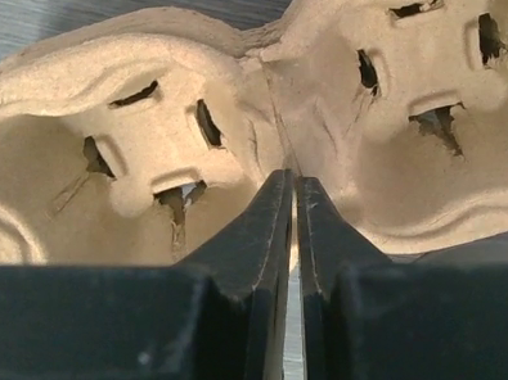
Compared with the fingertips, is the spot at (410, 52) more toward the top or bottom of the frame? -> The spot at (410, 52) is nearer the top of the frame than the fingertips.
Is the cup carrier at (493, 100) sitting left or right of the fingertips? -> I'd say right.
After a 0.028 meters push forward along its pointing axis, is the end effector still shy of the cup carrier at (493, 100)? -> Yes
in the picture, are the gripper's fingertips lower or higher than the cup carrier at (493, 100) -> The gripper's fingertips are lower in the picture.
